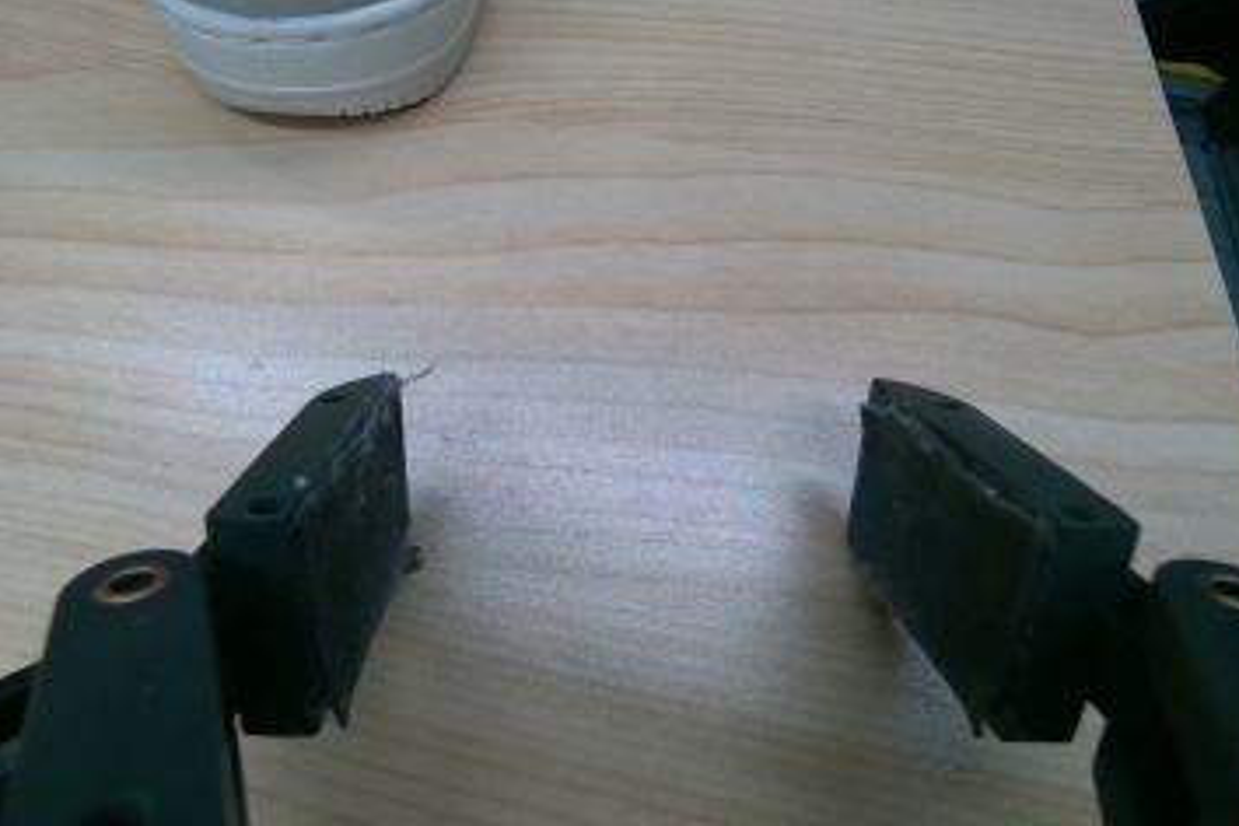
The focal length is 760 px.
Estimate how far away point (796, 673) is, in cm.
9.7
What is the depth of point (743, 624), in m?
0.100
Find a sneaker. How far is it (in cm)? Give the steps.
Location: (288, 47)
Edges: (180, 50), (463, 50)
Size in the image = 463 - 180 = 283 px
Actual size ≈ 5.0 cm
Distance = focal length × actual size / size in the image = 760 × 5.0 / 283 = 13.4 cm
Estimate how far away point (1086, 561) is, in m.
0.061
